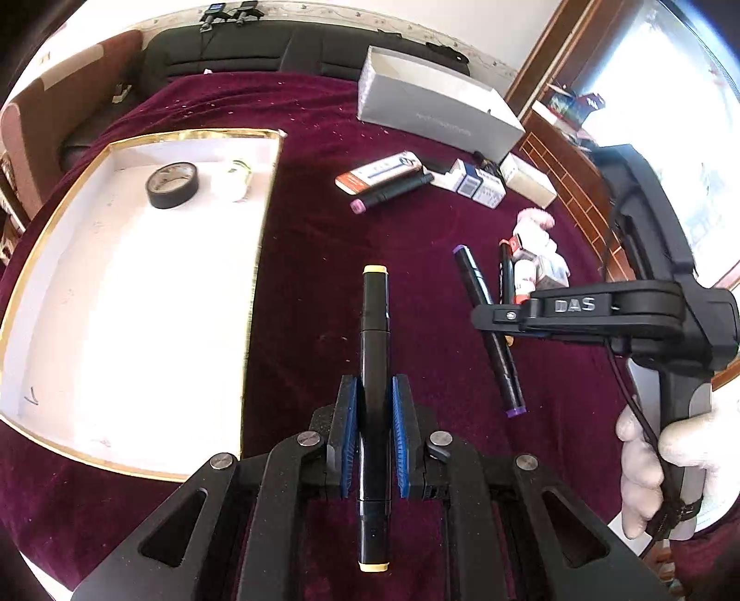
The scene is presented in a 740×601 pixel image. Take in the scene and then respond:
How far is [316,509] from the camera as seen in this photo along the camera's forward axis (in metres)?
0.140

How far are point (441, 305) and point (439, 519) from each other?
0.177 m

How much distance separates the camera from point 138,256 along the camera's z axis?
17.8 centimetres

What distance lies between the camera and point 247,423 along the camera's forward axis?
154 millimetres

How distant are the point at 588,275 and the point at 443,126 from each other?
35.7 cm

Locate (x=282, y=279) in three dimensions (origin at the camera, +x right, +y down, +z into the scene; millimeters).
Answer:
(-69, -26, 211)

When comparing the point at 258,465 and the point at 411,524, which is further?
the point at 411,524

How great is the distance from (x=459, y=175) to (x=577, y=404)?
12.53 inches

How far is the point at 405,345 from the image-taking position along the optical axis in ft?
0.705

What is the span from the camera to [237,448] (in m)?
0.141

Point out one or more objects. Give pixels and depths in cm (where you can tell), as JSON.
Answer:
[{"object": "black tape roll", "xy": [172, 184], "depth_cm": 22.0}, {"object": "purple marker", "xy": [481, 301], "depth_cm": 21.5}, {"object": "grey box", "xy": [435, 116], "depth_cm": 37.4}, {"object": "white gold-rimmed tray", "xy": [259, 259]}]

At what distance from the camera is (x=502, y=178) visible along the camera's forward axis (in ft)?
1.395

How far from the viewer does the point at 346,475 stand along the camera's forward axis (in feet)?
0.226

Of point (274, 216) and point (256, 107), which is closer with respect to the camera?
point (274, 216)

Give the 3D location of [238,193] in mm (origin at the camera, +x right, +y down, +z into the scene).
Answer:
(-121, -109, 222)

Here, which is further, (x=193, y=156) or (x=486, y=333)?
(x=193, y=156)

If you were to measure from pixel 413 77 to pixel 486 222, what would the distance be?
37.7 centimetres

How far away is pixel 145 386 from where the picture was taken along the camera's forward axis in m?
0.139
